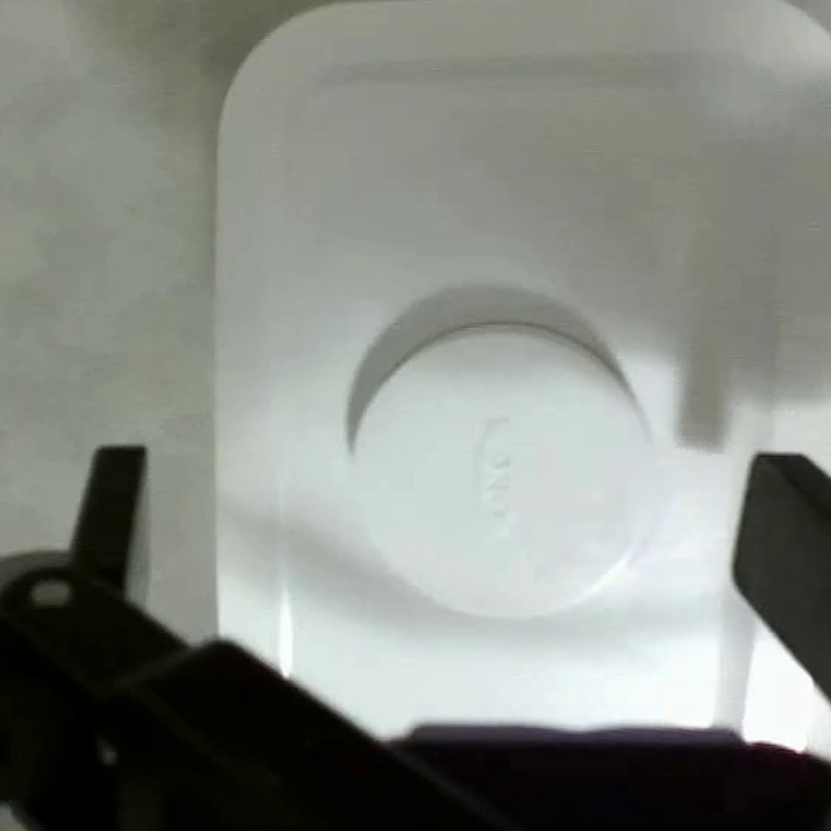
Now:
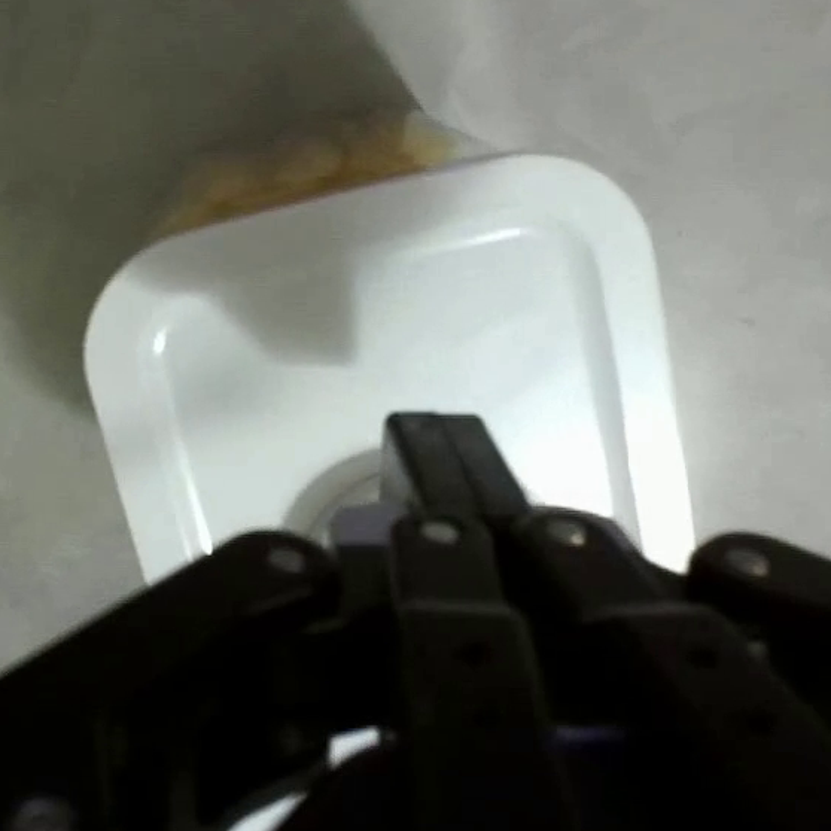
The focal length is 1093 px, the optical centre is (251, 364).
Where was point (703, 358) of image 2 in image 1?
out of view
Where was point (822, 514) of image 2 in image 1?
out of view
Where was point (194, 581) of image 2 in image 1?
on the gripper
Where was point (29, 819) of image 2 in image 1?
on the gripper
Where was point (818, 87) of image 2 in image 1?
out of view
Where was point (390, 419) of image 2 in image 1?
moved
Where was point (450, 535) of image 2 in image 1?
on the gripper
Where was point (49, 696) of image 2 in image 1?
on the gripper
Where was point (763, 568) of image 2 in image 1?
on the gripper
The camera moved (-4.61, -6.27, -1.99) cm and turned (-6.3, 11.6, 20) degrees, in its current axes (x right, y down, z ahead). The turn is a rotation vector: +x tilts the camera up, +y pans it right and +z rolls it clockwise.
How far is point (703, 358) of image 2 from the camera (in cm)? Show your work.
Same point in image 1: out of view, so can't triangulate
Estimated depth ~ 37.6 cm
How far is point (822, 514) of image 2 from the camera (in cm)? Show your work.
Same point in image 1: out of view, so can't triangulate
Estimated depth ~ 39.7 cm
